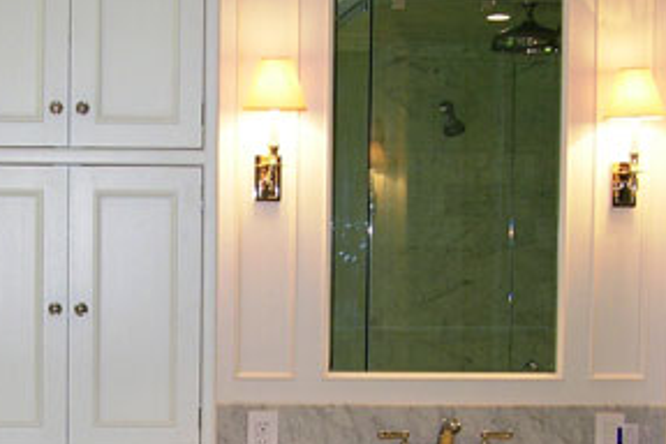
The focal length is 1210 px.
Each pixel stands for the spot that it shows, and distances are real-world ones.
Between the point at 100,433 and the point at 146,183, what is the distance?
635mm

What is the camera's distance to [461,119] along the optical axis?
11.3 feet

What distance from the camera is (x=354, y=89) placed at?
338cm

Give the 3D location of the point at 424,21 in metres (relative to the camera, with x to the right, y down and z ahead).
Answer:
(0.24, -0.54, 3.44)

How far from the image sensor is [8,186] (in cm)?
293

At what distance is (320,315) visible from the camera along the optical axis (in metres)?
3.32

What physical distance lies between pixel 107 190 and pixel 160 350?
0.42 metres

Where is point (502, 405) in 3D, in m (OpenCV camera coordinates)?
(0.47, 0.51, 3.42)

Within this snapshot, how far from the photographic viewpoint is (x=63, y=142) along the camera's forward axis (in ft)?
9.69

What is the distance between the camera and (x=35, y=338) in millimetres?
2930

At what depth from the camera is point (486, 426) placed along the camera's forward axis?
3.41 m

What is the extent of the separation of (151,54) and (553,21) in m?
1.17

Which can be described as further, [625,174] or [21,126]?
[625,174]

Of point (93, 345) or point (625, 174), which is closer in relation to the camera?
point (93, 345)

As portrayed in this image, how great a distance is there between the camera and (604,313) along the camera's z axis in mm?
3493

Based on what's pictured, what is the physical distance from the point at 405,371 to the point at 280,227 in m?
0.53

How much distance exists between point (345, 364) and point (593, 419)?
715 mm

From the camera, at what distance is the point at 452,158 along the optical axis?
344cm

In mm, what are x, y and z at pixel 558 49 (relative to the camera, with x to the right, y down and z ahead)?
(605, -464, 3508)

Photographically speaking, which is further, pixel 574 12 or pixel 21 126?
pixel 574 12

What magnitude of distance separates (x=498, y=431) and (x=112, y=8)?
1.54m
